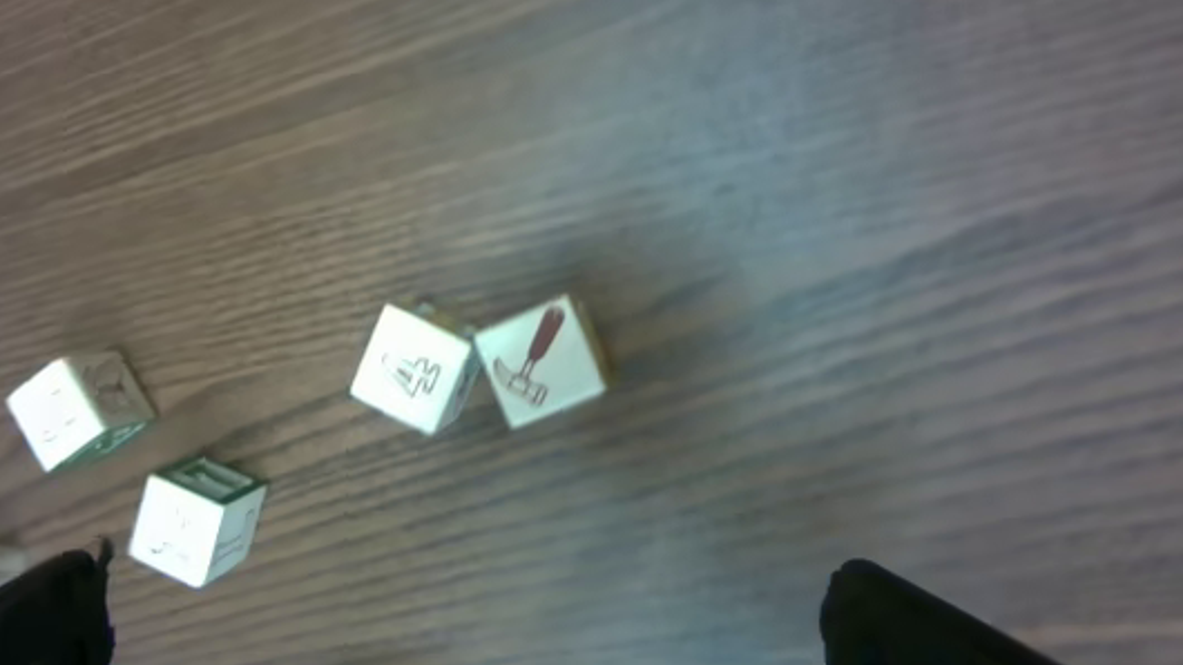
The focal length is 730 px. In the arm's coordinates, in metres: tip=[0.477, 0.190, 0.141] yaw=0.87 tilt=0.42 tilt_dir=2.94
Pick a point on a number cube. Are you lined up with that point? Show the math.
Number cube: at (418, 367)
Where the gripper would land: (579, 411)
Error right in the picture ≈ -0.045 m
Error up in the picture ≈ 0.017 m
Picture right, in the arm's axes = (cos(yaw), sin(yaw)) = (cos(0.87), sin(0.87)) = (0.645, 0.764)
Picture up, in the arm's axes = (-sin(yaw), cos(yaw)) = (-0.764, 0.645)
Move = error right × picture right + error up × picture up = -0.045 × (0.645, 0.764) + 0.017 × (-0.764, 0.645) = (-0.042, -0.023) m
Target = tip + move = (0.477, 0.190) + (-0.042, -0.023) = (0.435, 0.167) m
Distance to move = √((-0.042)² + (-0.023)²) = 0.048 m
Lined up (within 0.02 m)? 0.048 ≥ 0.02, so no
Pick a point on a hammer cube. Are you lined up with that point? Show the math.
Hammer cube: at (539, 355)
Where the gripper would land: (579, 411)
Error right in the picture ≈ -0.010 m
Error up in the picture ≈ 0.021 m
Picture right, in the arm's axes = (cos(yaw), sin(yaw)) = (cos(0.87), sin(0.87)) = (0.645, 0.764)
Picture up, in the arm's axes = (-sin(yaw), cos(yaw)) = (-0.764, 0.645)
Move = error right × picture right + error up × picture up = -0.010 × (0.645, 0.764) + 0.021 × (-0.764, 0.645) = (-0.022, 0.006) m
Target = tip + move = (0.477, 0.190) + (-0.022, 0.006) = (0.455, 0.196) m
Distance to move = √((-0.022)² + 0.006²) = 0.023 m
Lined up (within 0.02 m)? 0.023 ≥ 0.02, so no
